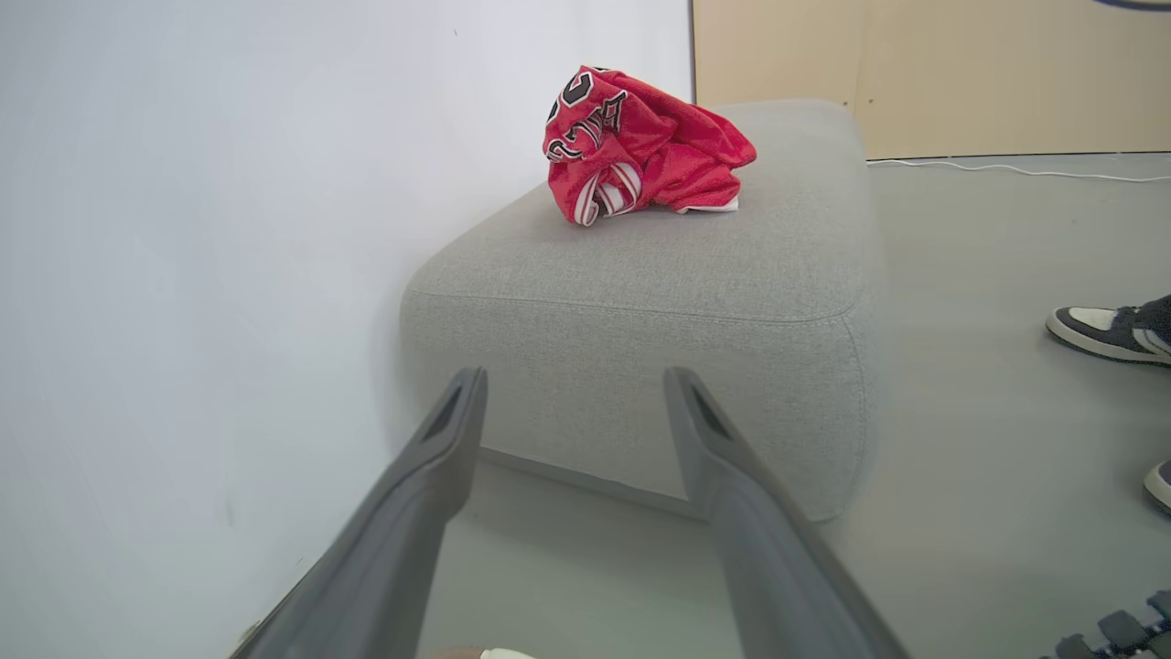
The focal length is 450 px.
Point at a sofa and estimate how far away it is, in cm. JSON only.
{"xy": [660, 302], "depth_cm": 39.4}
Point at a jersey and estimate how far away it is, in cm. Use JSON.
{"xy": [639, 147], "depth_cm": 45.7}
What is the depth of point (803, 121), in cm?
74.2
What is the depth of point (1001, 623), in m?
0.406
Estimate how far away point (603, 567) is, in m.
0.533
